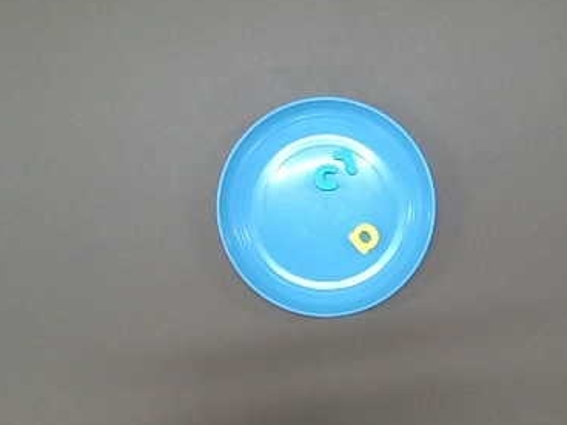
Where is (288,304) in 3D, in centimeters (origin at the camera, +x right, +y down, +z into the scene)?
(0.5, 8.6, 55.0)

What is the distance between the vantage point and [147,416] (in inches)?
22.73

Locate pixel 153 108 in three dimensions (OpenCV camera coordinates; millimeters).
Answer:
(-119, -94, 573)

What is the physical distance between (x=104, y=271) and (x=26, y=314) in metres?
0.087

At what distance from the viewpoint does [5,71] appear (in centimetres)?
58.0

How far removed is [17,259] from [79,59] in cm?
19.6

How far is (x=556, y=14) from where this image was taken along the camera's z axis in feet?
1.809

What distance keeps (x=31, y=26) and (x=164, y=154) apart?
0.165 meters

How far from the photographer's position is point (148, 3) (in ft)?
1.877

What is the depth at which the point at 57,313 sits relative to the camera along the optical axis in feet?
1.906

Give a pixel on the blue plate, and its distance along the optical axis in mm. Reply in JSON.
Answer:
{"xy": [271, 228], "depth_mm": 562}

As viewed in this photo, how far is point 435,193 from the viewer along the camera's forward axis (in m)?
0.550

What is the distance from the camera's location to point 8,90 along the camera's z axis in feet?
1.905

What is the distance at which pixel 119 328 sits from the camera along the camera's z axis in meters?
0.578

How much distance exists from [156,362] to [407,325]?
24.6cm
